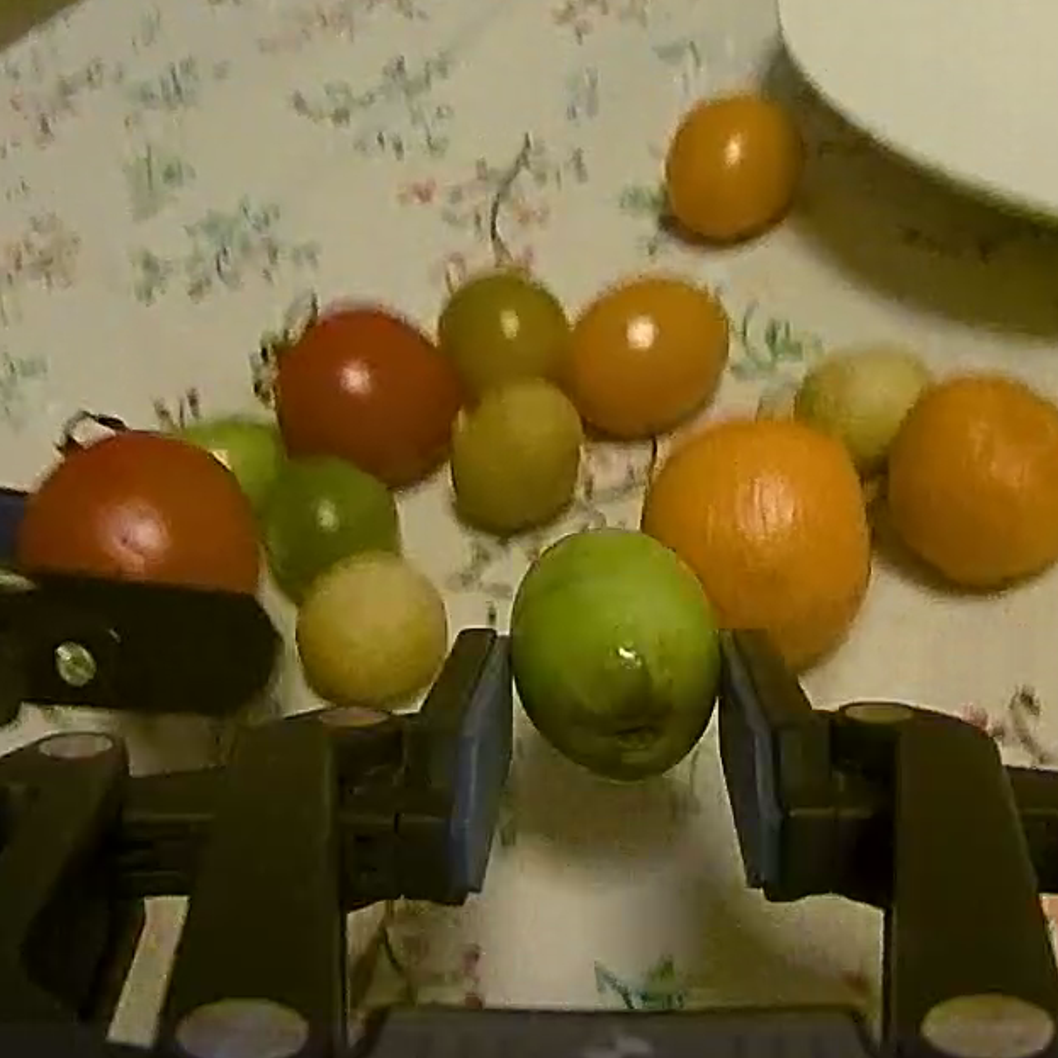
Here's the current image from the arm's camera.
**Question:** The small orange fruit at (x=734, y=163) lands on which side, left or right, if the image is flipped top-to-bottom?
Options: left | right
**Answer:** right

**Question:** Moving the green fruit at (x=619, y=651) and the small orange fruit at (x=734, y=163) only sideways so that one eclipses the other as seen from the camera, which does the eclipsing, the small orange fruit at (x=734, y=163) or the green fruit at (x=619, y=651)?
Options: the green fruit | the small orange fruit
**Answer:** the green fruit

